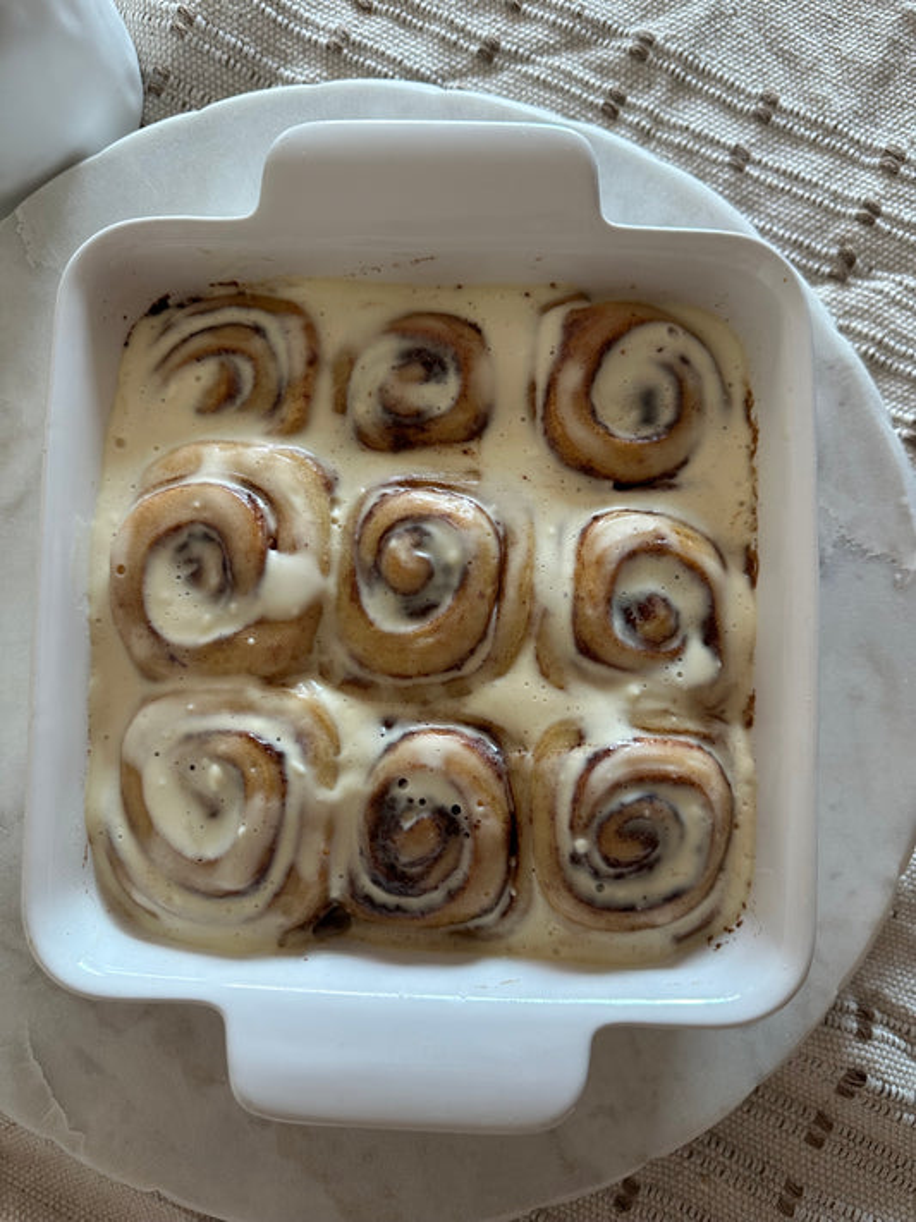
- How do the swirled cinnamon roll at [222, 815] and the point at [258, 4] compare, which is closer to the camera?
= swirled cinnamon roll at [222, 815]
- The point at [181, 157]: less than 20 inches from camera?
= nope
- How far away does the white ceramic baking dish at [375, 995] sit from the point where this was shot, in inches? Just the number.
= 23.0
